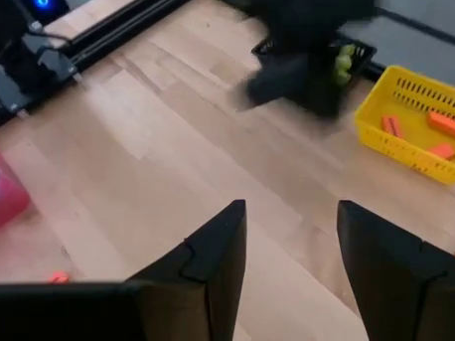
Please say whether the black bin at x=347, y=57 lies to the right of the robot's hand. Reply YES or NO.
YES

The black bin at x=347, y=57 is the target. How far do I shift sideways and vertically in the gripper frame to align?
It's 10.0cm right and 3.3cm up.

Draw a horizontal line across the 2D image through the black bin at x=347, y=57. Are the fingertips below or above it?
In the 2D image, the fingertips are below the black bin at x=347, y=57.

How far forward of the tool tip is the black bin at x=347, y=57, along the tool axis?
Roughly 36.8cm ahead of the tips.

